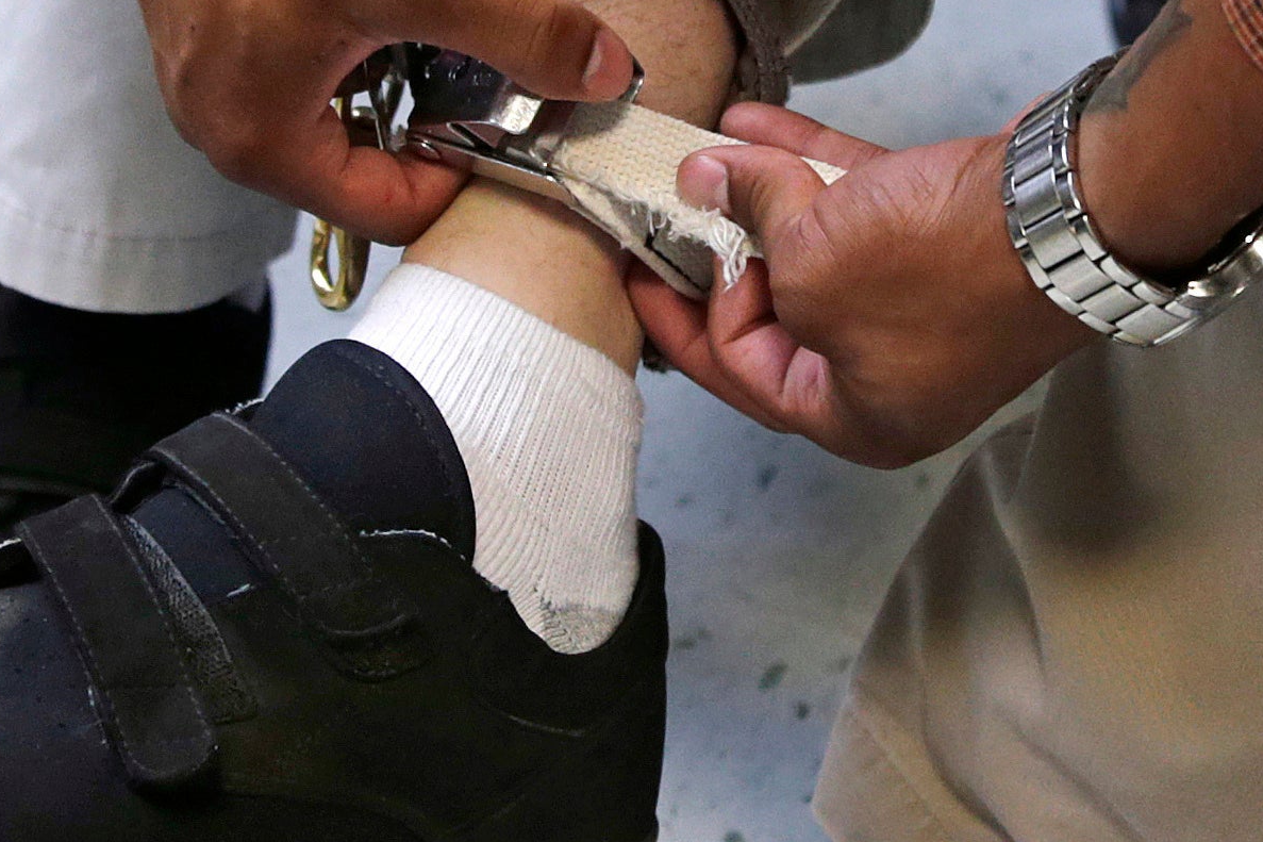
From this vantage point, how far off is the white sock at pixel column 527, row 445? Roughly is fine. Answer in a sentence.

The camera is separated from the white sock at pixel column 527, row 445 by 633 millimeters.

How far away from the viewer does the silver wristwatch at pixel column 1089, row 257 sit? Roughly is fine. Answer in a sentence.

The depth of the silver wristwatch at pixel column 1089, row 257 is 535 millimeters.

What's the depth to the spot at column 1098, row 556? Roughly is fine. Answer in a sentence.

In this image, the depth of the spot at column 1098, row 556 is roughly 611 millimeters.

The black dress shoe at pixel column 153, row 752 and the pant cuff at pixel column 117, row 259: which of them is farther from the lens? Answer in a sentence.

Ranking the black dress shoe at pixel column 153, row 752 and the pant cuff at pixel column 117, row 259 by depth, the farther comes out as the pant cuff.

